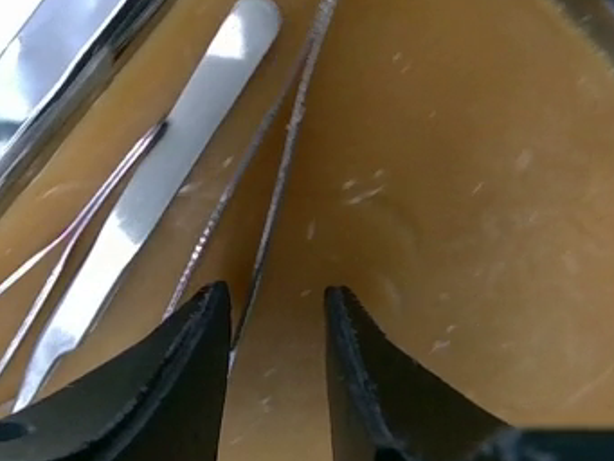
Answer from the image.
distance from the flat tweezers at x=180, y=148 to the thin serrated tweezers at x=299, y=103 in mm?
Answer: 26 mm
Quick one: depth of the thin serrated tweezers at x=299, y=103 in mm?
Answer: 140 mm
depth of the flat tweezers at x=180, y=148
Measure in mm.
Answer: 142 mm
